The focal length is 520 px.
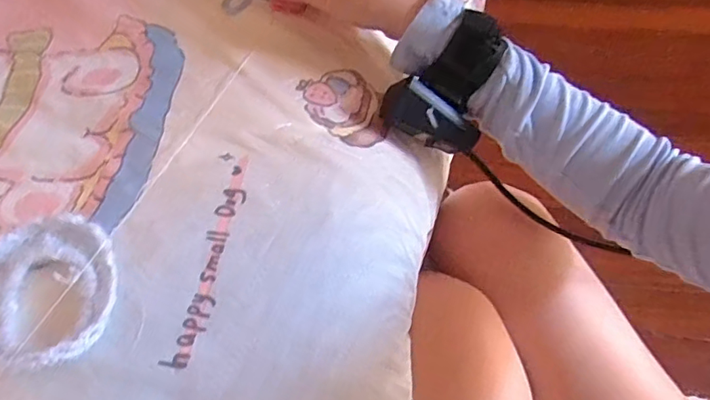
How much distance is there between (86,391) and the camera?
26.2cm

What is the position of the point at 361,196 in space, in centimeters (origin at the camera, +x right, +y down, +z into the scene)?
(0.5, -0.1, 34.0)

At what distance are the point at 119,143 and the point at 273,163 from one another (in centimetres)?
10.6

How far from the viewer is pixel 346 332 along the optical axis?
29.6 centimetres

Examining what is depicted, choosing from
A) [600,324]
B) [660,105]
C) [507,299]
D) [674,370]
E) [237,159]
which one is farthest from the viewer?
[660,105]

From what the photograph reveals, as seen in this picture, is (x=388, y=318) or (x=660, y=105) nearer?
(x=388, y=318)

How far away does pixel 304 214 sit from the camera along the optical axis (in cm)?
32.2

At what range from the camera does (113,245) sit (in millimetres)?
300

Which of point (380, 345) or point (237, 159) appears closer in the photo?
point (380, 345)

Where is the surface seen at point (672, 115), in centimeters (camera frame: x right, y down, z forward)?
(62.3, -16.4, 104.1)

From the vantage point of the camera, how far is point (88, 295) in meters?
0.284

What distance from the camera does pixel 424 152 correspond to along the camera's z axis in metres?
0.406

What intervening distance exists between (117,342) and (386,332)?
149mm

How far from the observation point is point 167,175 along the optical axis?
0.334 m

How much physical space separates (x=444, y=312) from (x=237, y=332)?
0.174m

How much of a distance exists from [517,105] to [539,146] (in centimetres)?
3.3

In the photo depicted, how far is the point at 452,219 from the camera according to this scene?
0.453 metres

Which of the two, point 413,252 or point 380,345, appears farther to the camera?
point 413,252

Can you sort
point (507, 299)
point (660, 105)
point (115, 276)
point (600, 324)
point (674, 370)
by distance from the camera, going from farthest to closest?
point (660, 105)
point (674, 370)
point (600, 324)
point (507, 299)
point (115, 276)

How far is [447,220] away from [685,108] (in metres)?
0.831

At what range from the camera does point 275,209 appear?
32.3 cm

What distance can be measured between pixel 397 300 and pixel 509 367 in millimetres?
132

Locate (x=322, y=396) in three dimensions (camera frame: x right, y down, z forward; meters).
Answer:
(-0.017, 0.105, 0.274)
